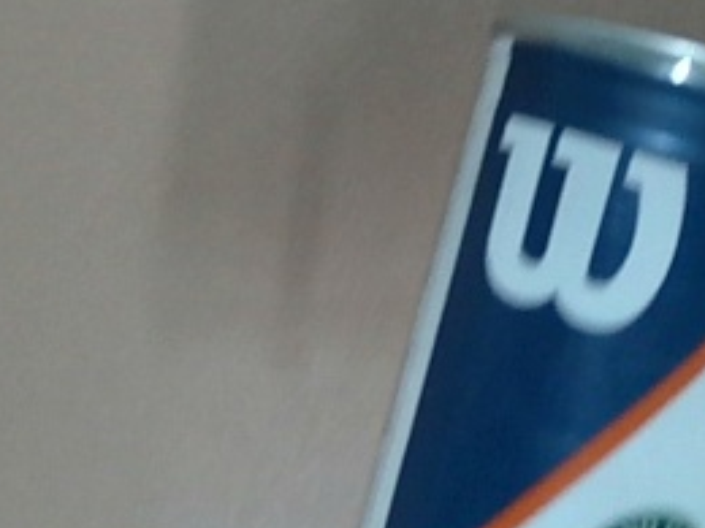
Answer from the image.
- Is the can located at x=603, y=421 less than 14 centimeters out from the lens? Return JSON.
- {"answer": false}
- Is the surface at x=687, y=437 less than 8 centimeters out from the lens? Return JSON.
- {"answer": false}
- Is the surface at x=486, y=299 less than 8 centimeters out from the lens? Return JSON.
- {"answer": false}
- Is the surface at x=676, y=180 less than 30 centimeters out from the lens? Return JSON.
- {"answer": true}
- Is the surface at x=269, y=66 less than 10 centimeters out from the lens? Return JSON.
- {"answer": false}
- Is the surface at x=66, y=109 less than 40 centimeters out from the lens? Return JSON.
- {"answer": true}
- Tell me the distance from the viewpoint to the surface at x=443, y=182. Give it in cm. Return JSON.
- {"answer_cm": 24.5}
- From this vantage point, how far off is the surface at x=275, y=515? Give it in cm. Return JSON.
- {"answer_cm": 25.7}
